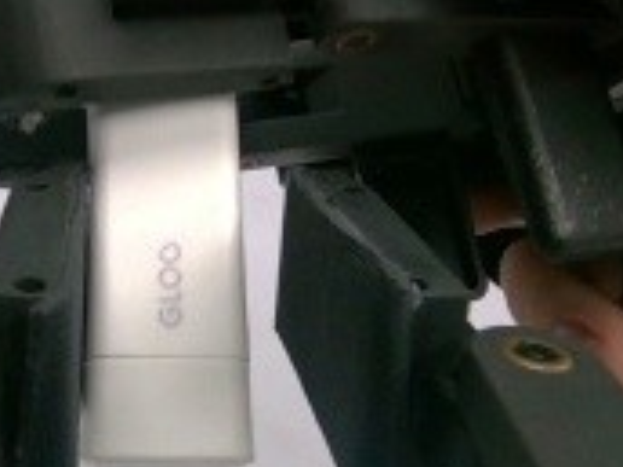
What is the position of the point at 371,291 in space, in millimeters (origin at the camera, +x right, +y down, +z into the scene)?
(5, 6, 80)

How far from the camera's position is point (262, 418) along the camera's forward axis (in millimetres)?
316

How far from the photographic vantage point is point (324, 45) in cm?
10.1

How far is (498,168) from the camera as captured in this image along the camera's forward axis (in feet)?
0.523

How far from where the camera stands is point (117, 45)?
0.091m

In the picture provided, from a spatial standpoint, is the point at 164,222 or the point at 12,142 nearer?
the point at 164,222

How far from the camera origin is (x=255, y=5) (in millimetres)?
98

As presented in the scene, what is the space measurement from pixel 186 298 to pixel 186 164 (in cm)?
1.6

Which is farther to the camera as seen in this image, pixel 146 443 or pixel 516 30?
pixel 516 30

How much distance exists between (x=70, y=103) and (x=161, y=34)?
0.55 inches

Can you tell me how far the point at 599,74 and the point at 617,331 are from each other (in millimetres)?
49

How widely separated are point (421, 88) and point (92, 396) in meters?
0.085

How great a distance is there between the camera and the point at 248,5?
9.8 centimetres

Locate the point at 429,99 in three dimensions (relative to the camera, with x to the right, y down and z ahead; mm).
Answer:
(20, -24, 146)

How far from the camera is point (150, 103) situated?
0.098 m

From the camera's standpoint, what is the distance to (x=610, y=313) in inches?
5.79

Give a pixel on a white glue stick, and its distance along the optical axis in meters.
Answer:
[172, 284], 0.093 meters
